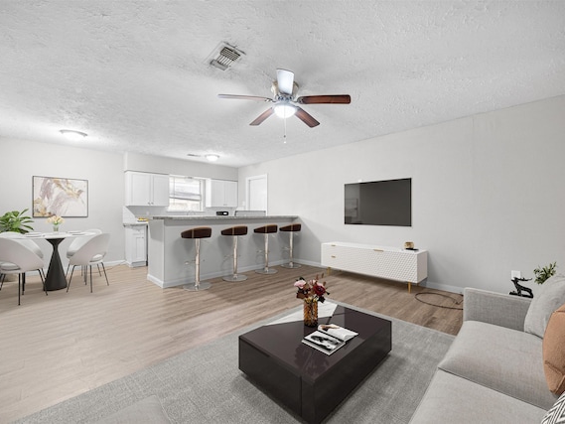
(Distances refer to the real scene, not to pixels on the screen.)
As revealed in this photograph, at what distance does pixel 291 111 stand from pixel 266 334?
224cm

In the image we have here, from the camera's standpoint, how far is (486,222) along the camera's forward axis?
346 centimetres

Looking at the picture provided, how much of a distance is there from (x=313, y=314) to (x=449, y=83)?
2783 mm

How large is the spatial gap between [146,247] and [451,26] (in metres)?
6.45

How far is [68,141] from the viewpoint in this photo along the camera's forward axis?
17.0 feet

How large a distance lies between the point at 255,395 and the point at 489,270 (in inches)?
139

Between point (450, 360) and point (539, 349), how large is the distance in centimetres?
52

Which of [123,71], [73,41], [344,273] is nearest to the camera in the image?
[73,41]

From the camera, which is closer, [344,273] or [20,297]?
[20,297]

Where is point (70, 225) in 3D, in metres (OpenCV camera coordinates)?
(-4.35, 0.29, 5.56)

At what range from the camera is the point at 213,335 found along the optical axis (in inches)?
100

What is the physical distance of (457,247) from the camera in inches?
147

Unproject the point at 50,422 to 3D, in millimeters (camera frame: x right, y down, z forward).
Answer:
(-1311, 1195, 1537)

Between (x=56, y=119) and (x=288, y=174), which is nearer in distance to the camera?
(x=56, y=119)

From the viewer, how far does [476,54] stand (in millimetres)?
2203

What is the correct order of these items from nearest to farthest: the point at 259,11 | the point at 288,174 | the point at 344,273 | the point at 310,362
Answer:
1. the point at 310,362
2. the point at 259,11
3. the point at 344,273
4. the point at 288,174

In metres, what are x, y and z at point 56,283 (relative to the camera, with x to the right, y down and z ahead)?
(-3.42, 1.09, 4.11)

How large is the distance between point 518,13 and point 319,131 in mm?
2822

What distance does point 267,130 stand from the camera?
14.3 ft

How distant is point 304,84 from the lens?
2.79 m

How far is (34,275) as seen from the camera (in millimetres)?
4995

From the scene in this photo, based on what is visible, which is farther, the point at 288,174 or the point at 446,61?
the point at 288,174

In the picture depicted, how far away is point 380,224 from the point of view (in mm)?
4616
